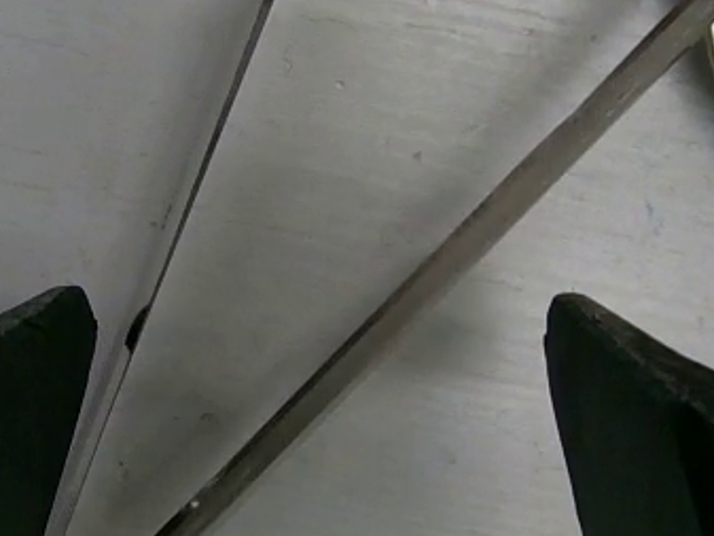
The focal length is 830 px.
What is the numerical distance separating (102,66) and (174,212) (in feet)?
0.107

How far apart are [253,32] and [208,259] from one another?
0.156ft

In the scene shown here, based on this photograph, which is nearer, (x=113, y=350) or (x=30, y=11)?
(x=30, y=11)

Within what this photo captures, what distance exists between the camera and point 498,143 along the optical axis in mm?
173

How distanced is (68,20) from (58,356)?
0.067m

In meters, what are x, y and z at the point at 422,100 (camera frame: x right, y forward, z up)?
(0.013, 0.169, 0.034)

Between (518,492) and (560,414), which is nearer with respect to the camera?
(560,414)

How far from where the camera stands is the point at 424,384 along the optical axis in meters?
0.186

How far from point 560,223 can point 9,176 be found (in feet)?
0.378

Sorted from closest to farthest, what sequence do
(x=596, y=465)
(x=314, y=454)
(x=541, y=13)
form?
(x=596, y=465) → (x=541, y=13) → (x=314, y=454)

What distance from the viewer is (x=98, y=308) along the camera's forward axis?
17.6 centimetres

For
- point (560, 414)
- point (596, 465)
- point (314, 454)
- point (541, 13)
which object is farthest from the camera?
point (314, 454)

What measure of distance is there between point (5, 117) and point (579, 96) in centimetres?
11.7

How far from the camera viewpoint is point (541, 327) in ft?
0.606

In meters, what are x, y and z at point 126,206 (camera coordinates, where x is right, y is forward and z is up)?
(-0.048, 0.170, 0.013)

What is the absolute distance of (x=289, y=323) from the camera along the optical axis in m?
0.180

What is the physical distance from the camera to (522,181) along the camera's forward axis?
0.575ft

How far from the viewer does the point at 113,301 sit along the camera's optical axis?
17.5cm

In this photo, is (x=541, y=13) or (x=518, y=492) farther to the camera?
(x=518, y=492)

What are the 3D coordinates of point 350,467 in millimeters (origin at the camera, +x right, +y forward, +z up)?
(-1, 190, -45)

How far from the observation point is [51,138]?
0.542 feet

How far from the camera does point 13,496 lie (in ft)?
0.396
